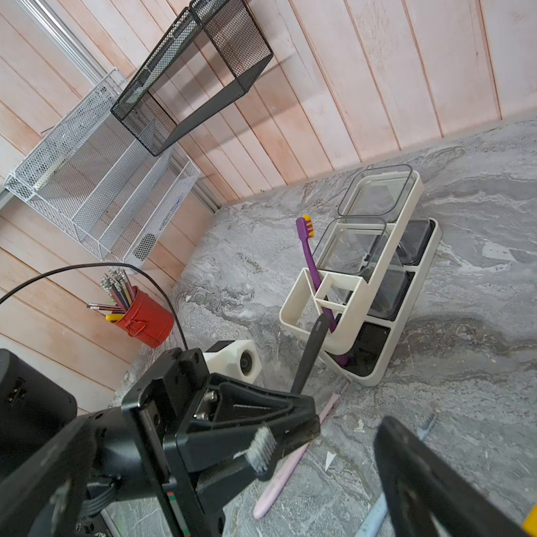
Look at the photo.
the toothbrush holder seen at (303,291) lateral side	Right
